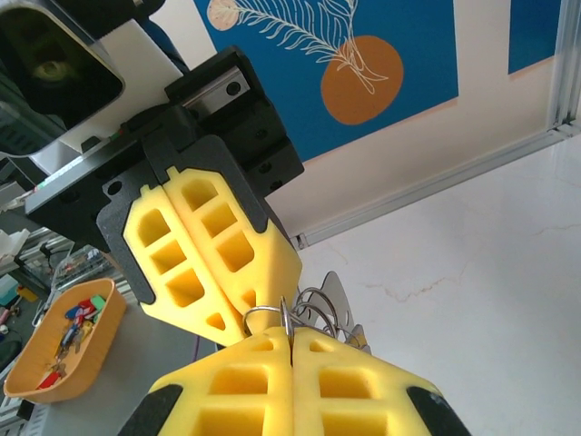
What distance is there between the surface at (423, 384) and the surface at (67, 62)? Report lengths in centimeters.
Answer: 11.2 centimeters.
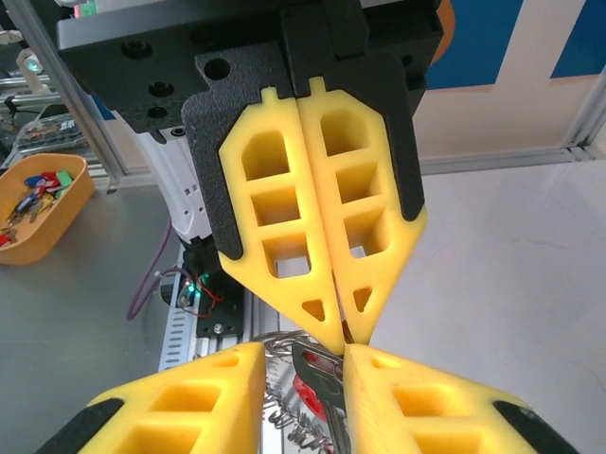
What distance is there between the surface at (419, 308) and the surface at (529, 317)? Report lengths in centimeters.
Answer: 15.6 centimeters.
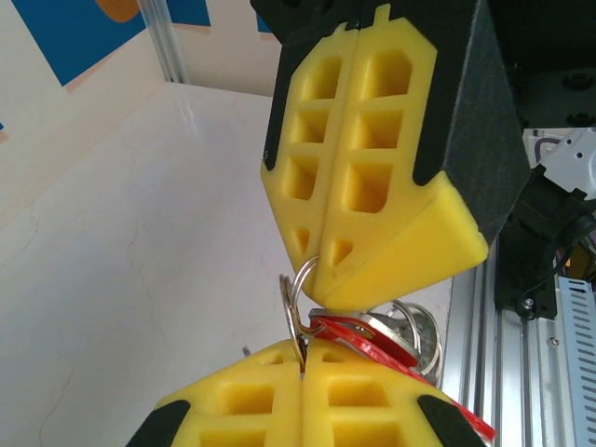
What distance is there between the surface at (494, 424) and the surface at (532, 386)? Report lengths in centimeters.
Answer: 6.6 centimeters.
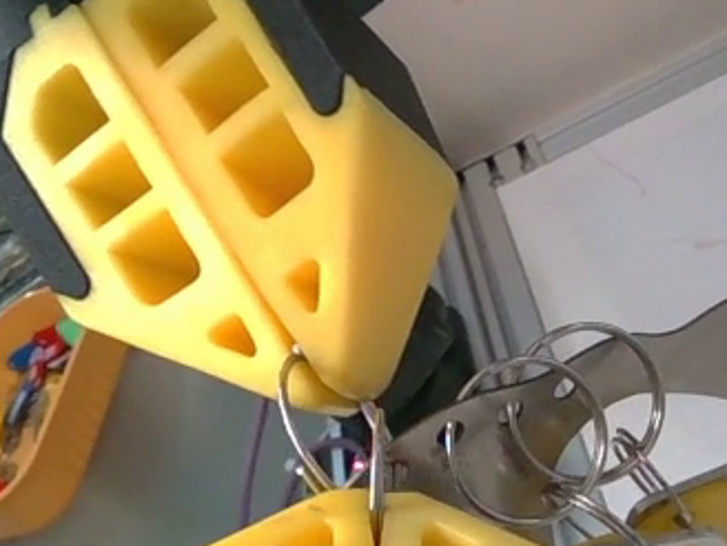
What distance is there between the surface at (570, 58) and the surface at (495, 331)? Report lengths in centimeters.
Answer: 28.4 centimeters.
